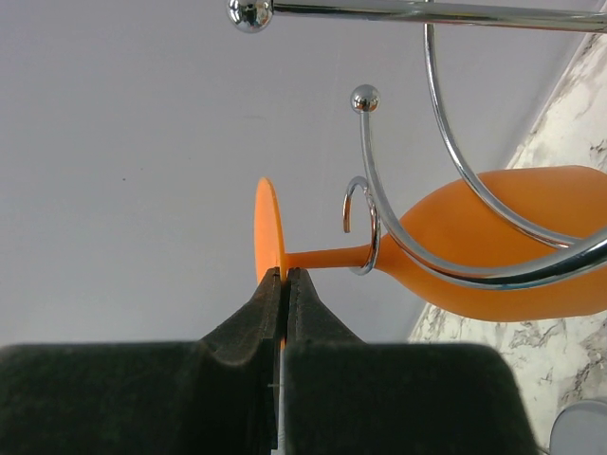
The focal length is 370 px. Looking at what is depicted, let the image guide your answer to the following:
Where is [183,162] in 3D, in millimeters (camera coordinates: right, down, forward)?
(-153, -84, 461)

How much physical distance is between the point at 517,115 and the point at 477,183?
0.342 metres

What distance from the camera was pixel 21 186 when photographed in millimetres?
465

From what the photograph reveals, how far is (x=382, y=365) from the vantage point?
0.032 m

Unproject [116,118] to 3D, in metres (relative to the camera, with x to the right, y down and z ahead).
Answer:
(-0.211, -0.125, 0.409)

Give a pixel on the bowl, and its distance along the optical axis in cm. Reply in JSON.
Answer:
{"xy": [580, 432], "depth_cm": 34.4}

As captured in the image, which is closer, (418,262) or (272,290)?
(272,290)

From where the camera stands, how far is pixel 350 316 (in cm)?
78.3

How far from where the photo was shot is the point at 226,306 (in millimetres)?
722

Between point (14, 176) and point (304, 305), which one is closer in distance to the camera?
point (304, 305)

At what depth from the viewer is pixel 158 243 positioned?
56.8 centimetres

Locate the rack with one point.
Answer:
(375, 235)

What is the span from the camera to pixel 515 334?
1.508 ft

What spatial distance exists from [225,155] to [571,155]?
1.243 feet

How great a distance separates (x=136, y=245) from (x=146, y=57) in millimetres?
302

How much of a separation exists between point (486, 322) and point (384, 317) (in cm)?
29.0

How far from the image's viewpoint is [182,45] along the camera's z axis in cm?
35.7

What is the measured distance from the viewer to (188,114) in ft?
1.354

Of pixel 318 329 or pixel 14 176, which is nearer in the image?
pixel 318 329
